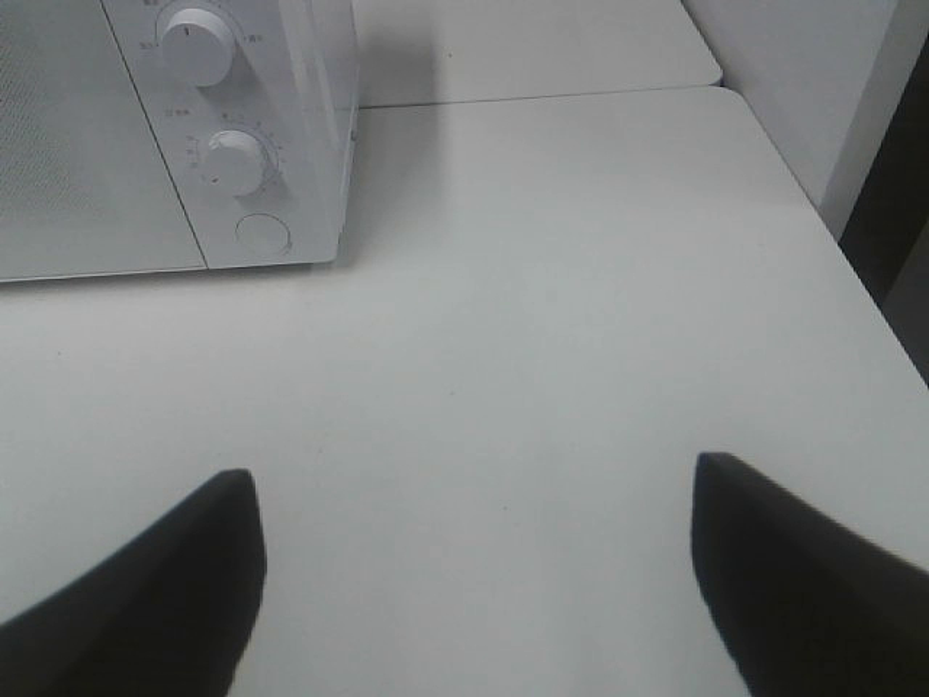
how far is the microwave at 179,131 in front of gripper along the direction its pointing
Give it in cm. 36.0cm or so.
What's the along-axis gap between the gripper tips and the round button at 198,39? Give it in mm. 320mm ahead.
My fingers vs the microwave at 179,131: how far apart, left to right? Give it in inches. 6.5in left or so.
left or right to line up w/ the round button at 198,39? Confirmed: left.
